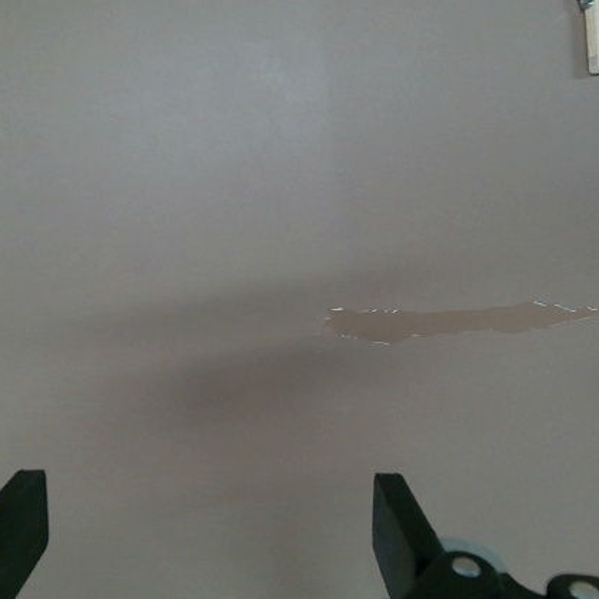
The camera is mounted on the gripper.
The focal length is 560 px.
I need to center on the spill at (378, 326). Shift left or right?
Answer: right
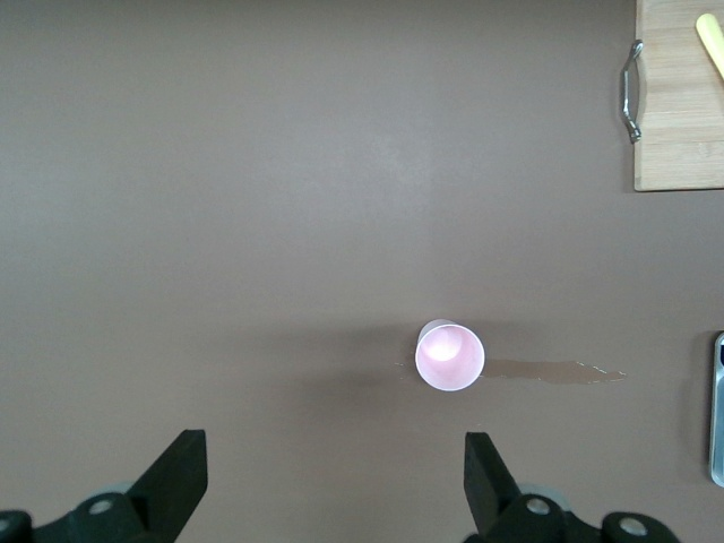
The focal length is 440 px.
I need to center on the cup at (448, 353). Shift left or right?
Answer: right
